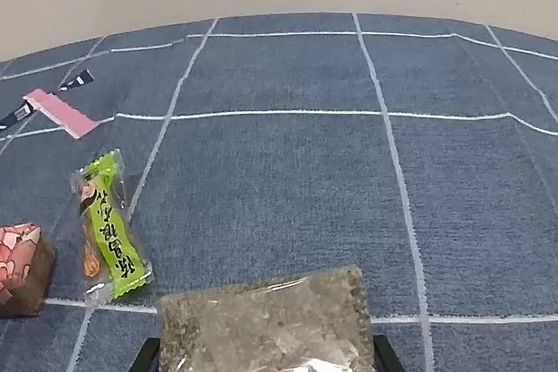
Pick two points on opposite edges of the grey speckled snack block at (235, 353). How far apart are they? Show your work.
Real size ~ 5.5 cm
Edges: (159, 366), (370, 332)
Size in pixels = sqrt((370 - 159)**2 + (366 - 332)**2) = 214 px
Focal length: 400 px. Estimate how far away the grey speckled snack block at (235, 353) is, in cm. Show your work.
Depth = focal length * real size / size in pixels = 400 * 5.5 / 214 = 10.3 cm
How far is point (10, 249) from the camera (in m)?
0.140
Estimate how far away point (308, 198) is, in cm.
17.1
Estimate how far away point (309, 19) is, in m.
0.307
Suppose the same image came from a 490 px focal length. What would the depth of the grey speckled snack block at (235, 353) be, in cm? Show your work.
Depth = focal length * real size / size in pixels = 490 * 5.5 / 214 = 12.6 cm
